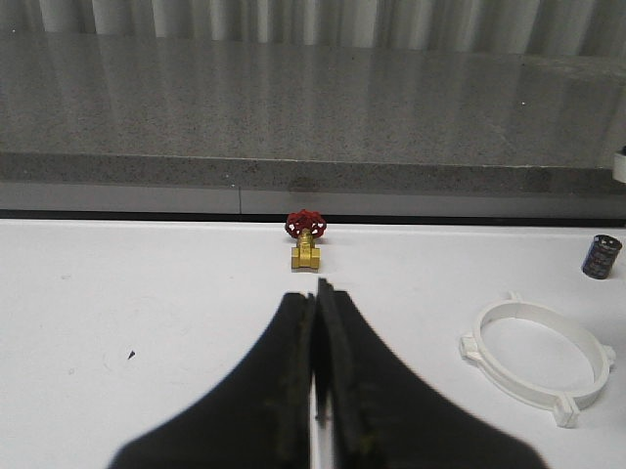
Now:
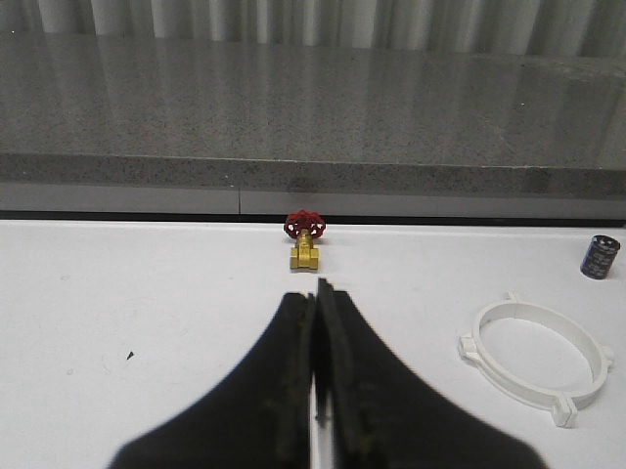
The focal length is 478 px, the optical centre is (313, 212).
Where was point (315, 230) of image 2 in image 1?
[316, 229]
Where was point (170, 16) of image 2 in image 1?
[171, 15]
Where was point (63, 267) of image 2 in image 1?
[63, 266]
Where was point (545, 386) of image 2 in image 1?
[546, 386]
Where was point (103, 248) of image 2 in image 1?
[104, 248]
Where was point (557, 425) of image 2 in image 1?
[558, 425]
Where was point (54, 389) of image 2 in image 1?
[55, 388]
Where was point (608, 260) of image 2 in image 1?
[610, 260]
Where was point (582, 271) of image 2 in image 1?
[583, 271]
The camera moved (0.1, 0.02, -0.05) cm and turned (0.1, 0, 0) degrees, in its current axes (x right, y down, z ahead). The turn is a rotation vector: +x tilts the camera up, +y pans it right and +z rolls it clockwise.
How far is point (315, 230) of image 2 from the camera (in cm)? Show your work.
Match in image 1: (316, 229)
Lens distortion: small
Without the rotation = (316, 229) rotated by (-0.1, 0, 0) degrees = (316, 230)
Parallax in x = 316 - 315 = 1 px, too small to triangulate
Estimated depth ≈ 61.1 cm
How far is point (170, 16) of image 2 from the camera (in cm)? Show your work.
Match in image 1: (171, 15)
Lens distortion: small
Without the rotation = (171, 15) rotated by (-0.1, 0, 0) degrees = (171, 16)
Parallax in x = 171 - 170 = 1 px, too small to triangulate
Estimated depth ≈ 110.1 cm
